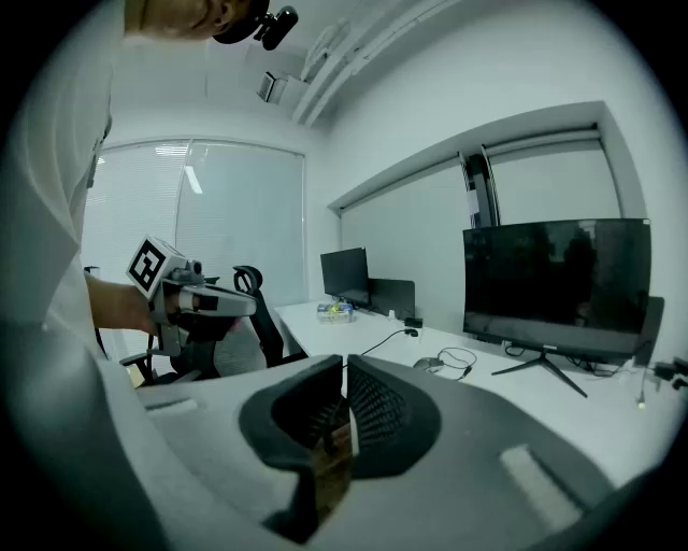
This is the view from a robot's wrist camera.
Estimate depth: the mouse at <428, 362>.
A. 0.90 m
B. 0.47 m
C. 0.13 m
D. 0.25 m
B.
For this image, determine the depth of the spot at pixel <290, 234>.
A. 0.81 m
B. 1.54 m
B.
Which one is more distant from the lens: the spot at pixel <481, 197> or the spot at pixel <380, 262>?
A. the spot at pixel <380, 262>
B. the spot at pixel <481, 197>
A.
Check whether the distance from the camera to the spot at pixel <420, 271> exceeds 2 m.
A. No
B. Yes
A.
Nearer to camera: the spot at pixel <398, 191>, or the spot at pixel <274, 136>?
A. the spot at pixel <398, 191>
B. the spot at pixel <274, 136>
A.
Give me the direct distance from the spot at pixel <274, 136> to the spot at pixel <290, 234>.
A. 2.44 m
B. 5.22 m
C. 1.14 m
C.
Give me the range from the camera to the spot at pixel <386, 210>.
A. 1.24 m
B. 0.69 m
A.
